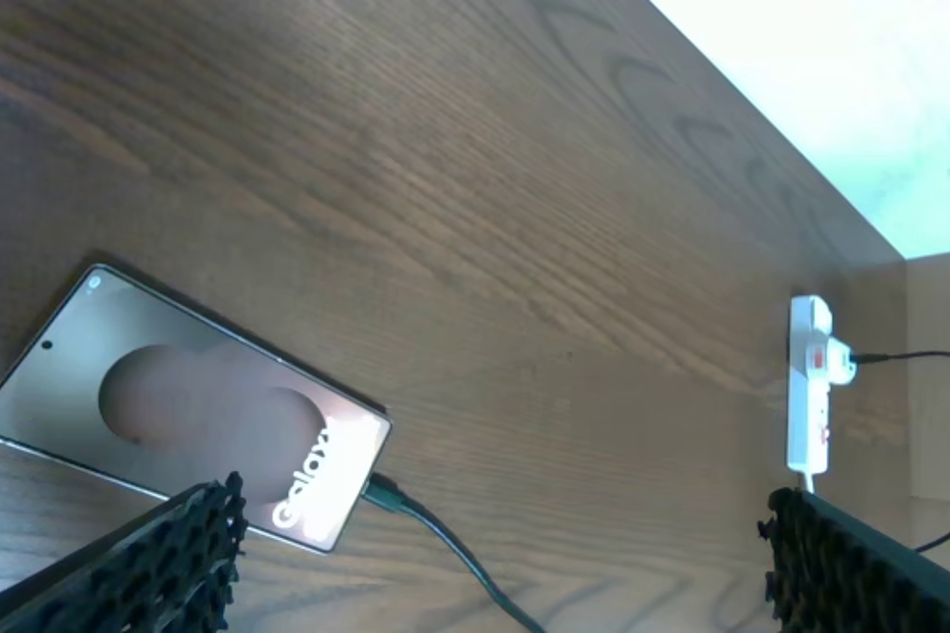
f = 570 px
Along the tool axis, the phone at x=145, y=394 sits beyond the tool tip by 14 centimetres.
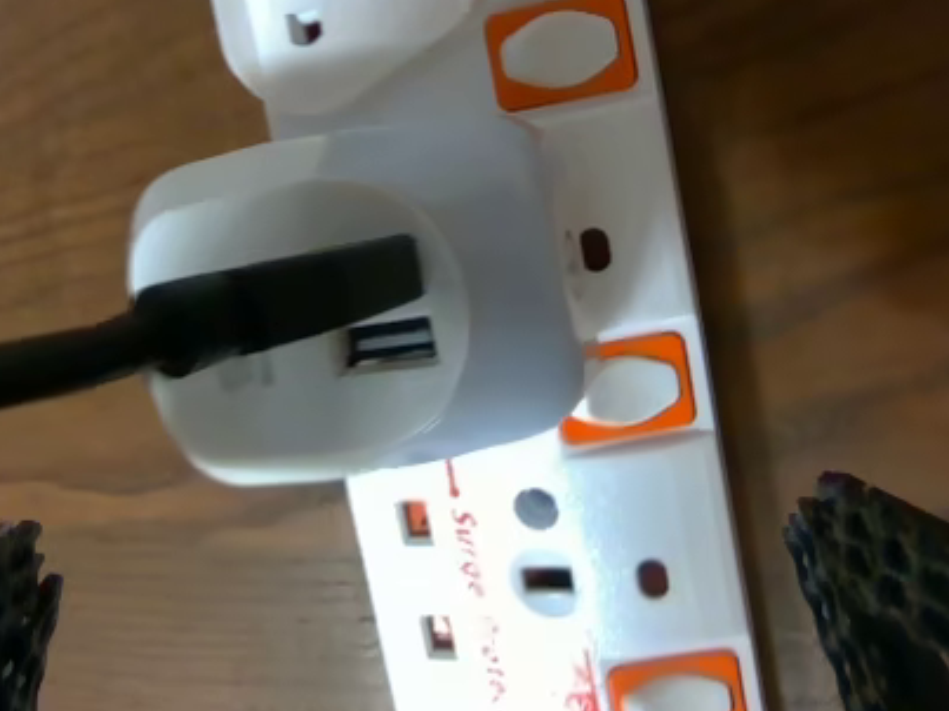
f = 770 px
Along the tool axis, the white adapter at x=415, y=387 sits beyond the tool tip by 1 centimetre.
